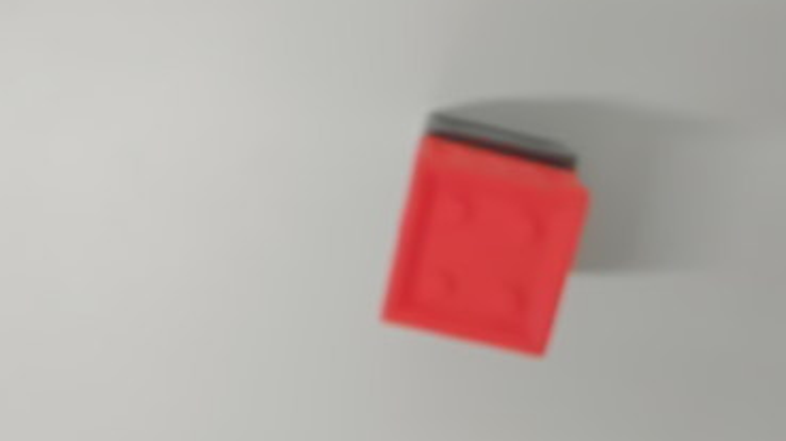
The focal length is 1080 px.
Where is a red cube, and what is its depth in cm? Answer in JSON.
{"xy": [486, 250], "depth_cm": 33.4}
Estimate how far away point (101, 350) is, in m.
0.445
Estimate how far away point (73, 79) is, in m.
0.416
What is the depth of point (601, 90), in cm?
42.2
